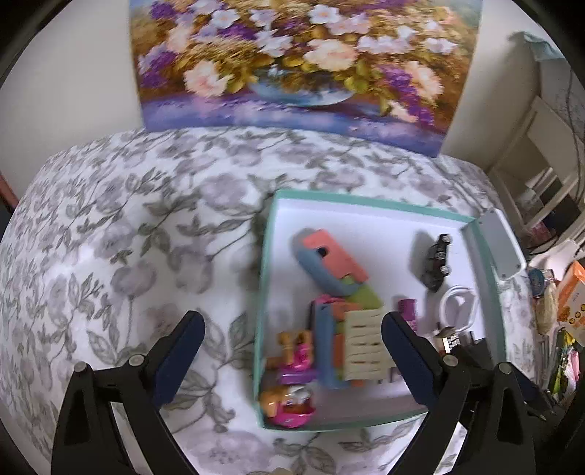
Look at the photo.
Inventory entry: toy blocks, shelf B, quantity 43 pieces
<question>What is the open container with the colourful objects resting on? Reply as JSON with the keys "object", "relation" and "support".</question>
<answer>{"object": "open container", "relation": "on", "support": "floral tablecloth"}</answer>
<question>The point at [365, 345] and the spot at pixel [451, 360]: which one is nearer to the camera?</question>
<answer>spot at pixel [451, 360]</answer>
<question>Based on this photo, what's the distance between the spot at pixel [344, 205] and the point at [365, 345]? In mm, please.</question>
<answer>168</answer>
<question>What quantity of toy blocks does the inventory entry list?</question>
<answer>The entry lists 43 pieces.</answer>
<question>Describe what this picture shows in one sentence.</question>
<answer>A green-rimmed box holding small colourful objects sits on a table with a floral cloth, with a picture of flowers behind it and black gripper fingers at the bottom edge.</answer>
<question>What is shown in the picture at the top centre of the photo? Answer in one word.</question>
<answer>Flowers</answer>
